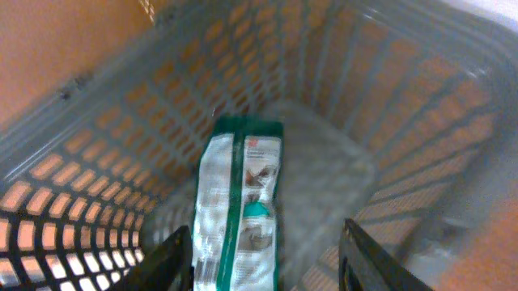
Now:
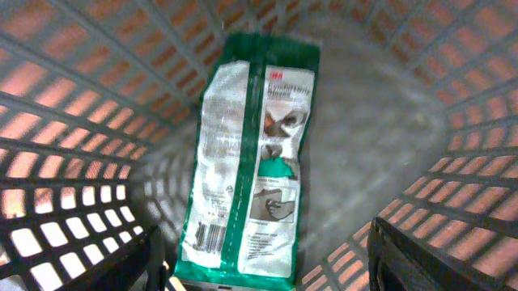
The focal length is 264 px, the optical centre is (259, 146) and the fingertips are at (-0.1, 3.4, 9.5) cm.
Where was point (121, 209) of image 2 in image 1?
[135, 253]
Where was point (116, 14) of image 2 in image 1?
[151, 110]
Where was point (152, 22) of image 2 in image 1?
[170, 112]
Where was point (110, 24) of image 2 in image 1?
[147, 116]
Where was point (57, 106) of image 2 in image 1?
[105, 169]
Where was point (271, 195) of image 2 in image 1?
[253, 231]
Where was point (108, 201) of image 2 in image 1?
[126, 246]
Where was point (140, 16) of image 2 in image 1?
[164, 111]
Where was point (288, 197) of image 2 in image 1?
[267, 231]
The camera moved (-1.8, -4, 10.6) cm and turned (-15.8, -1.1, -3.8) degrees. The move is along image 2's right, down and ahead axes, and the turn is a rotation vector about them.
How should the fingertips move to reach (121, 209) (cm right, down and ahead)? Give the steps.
Same point in image 1: (135, 253)
Lens distortion: small
Corrected for the turn = (135, 253) rotated by (15.8, 1.1, 3.8) degrees = (145, 167)
Parallax in y = 167 - 209 = -42 px
Pixels from centre = 167 - 146 = 21 px
Depth = (focal length * move down - pixels from centre * move ahead) / parallax = (264 * (-4) - 21 * 10.6) / (-42) = (-1056 - 222.6) / (-42) = -1278.6 / (-42) = 30.4 cm
Right of the camera ~ -16.1 cm
Down from the camera ~ 7.4 cm
From the fingertips = (right, down, depth) - fingertips = (-16.1, 7.4, 30.4) - (-0.1, 3.4, 9.5) = (-16.0, 4.0, 20.9) cm
Between the fingers? no
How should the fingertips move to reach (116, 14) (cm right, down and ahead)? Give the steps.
Same point in image 1: (151, 110)
Lens distortion: small
Corrected for the turn = (151, 110) rotated by (15.8, 1.1, 3.8) degrees = (153, 24)
Parallax in x = 153 - 116 = 37 px
Pixels from centre = 153 - 259 = -106 px
Depth = (focal length * move right - pixels from centre * move ahead) / parallax = (264 * (-1.8) - (-106) * 10.6) / 37 = (-475.2 - (-1123.6)) / 37 = 648.4 / 37 = 17.5 cm
Right of the camera = (x - centre x) * depth / focal length = (116 - 259) * 17.5 / 264 = -9.5 cm
Down from the camera = (y - centre y) * depth / focal length = (14 - 146) * 17.5 / 264 = -8.8 cm
From the fingertips = (right, down, depth) - fingertips = (-9.5, -8.8, 17.5) - (-0.1, 3.4, 9.5) = (-9.4, -12.2, 8.0) cm
Between the fingers? no
